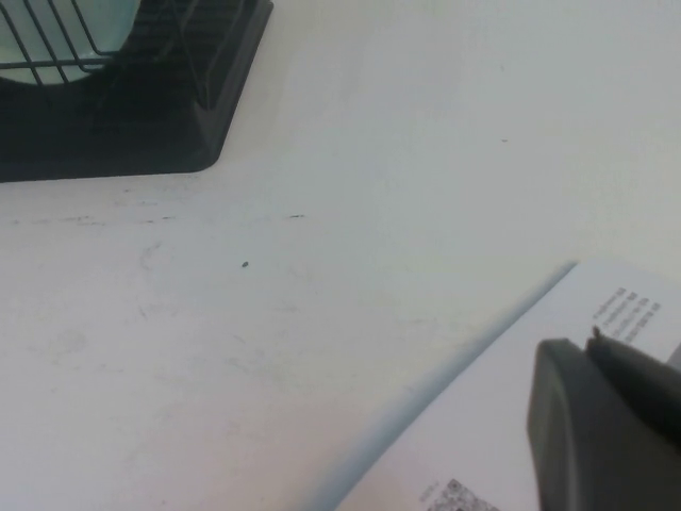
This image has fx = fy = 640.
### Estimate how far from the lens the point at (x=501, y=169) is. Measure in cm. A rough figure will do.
38 cm

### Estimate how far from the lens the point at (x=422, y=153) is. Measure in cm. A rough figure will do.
41 cm

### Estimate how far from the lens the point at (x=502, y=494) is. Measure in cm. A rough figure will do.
23 cm

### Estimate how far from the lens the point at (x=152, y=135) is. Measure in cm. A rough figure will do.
41 cm

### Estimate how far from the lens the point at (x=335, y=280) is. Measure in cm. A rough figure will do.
33 cm

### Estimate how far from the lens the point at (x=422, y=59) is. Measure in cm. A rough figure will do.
51 cm

